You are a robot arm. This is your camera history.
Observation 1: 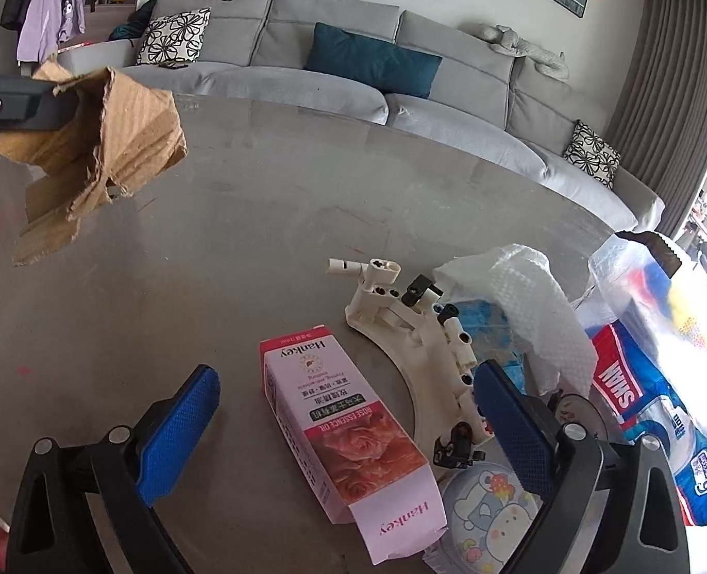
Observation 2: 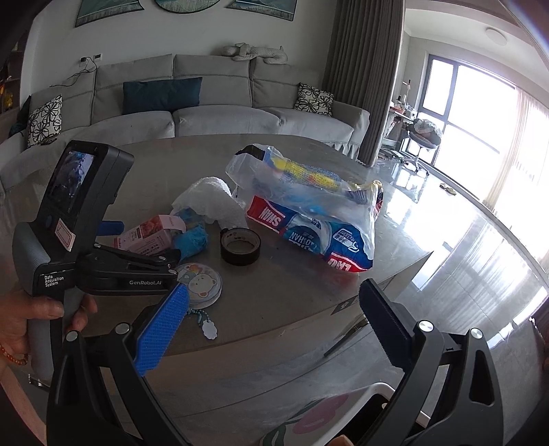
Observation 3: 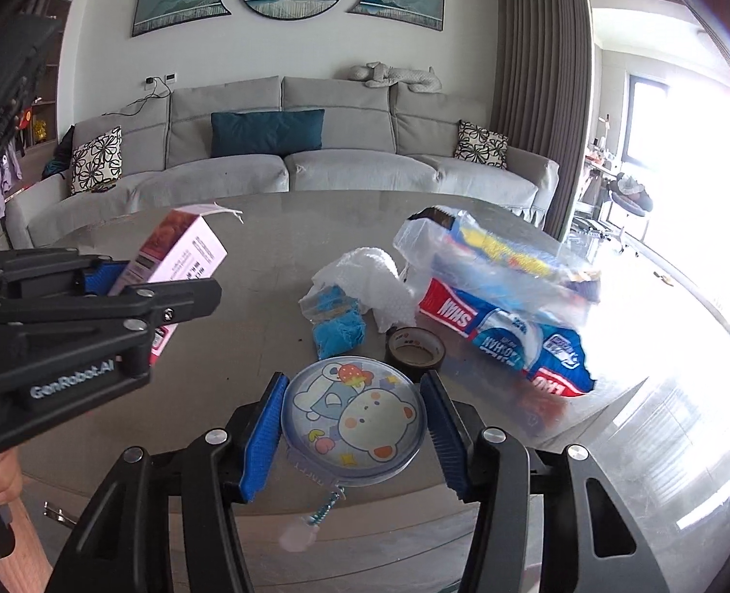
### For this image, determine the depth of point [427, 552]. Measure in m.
About 0.119 metres.

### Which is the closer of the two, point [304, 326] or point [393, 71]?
Point [304, 326], I think.

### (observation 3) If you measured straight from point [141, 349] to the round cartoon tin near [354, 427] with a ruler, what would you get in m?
Estimated: 0.074 metres.

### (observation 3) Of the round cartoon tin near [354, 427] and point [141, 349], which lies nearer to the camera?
Point [141, 349] sits closer.

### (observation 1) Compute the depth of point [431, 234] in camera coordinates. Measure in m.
It's roughly 0.269 metres from the lens.

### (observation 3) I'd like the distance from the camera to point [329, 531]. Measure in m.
Estimated at 0.129 metres.

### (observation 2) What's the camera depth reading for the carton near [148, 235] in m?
About 0.205 metres.

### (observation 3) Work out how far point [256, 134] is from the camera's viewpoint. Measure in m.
Close to 1.414 metres.

